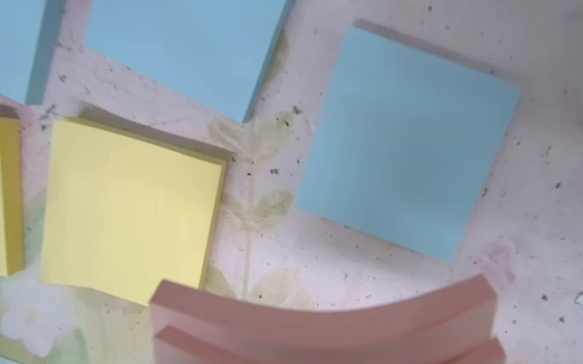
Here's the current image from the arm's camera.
### distance from camera to pixel [528, 136] (cm)? Return JSON.
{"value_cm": 16.2}

### Looking at this photo, what's the depth of pixel [311, 296] (cm)? Return JSON.
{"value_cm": 18.9}

### Estimate the camera's range to pixel [550, 351]. [cm] Return JSON.
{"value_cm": 17.5}

### Could you estimate how far pixel [263, 246] is from the camera (cm)? Return JSON.
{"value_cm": 18.9}

### For this image, determine the depth of pixel [176, 57]. [cm] Return JSON.
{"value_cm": 17.0}

### How far off is pixel [263, 246] from pixel [166, 7] (cm)? Return JSON.
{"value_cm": 10.8}

### How far away does pixel [166, 7] sit from the point where this was shot (cm)? Return JSON.
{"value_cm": 16.7}

